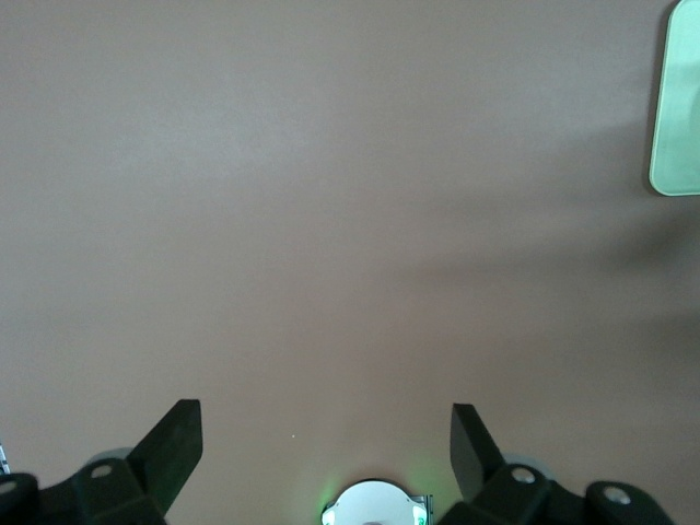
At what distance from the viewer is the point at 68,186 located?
25.02 inches

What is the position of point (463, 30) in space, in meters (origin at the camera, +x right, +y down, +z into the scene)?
(0.151, -0.325, 0.577)

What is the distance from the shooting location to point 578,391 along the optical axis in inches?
27.68

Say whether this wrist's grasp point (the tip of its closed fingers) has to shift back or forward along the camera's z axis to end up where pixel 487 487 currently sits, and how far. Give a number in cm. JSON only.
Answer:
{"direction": "back", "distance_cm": 6.2}

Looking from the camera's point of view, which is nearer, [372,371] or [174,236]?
[174,236]

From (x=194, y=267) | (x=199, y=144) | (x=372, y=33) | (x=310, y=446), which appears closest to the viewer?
(x=372, y=33)

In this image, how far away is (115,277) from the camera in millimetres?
668

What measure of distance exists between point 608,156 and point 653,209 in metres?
0.109

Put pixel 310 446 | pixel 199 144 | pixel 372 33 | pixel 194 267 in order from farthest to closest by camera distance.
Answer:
pixel 310 446 → pixel 194 267 → pixel 199 144 → pixel 372 33

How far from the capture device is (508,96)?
59.6cm

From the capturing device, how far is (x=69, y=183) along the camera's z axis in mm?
635

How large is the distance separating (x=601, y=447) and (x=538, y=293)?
311 mm

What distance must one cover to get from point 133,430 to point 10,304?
0.288 m

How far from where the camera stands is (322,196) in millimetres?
634

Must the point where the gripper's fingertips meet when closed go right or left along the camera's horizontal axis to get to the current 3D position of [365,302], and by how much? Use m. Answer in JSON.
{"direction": "right", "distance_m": 0.030}

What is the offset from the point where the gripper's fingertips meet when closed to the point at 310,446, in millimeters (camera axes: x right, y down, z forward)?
(-65, 251, 572)

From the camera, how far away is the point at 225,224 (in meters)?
0.646

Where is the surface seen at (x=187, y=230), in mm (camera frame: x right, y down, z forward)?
(-254, -57, 649)

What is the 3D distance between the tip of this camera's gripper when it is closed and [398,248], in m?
0.501

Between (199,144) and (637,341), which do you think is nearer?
(199,144)

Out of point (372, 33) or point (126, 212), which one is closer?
point (372, 33)

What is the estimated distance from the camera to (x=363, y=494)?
74.0cm

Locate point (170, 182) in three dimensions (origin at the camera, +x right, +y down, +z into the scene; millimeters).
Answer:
(-275, -128, 632)

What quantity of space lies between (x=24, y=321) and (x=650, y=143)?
3.307 ft

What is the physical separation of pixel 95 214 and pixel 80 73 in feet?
0.659

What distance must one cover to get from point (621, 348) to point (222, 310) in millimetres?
649

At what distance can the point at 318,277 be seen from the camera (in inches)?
26.12
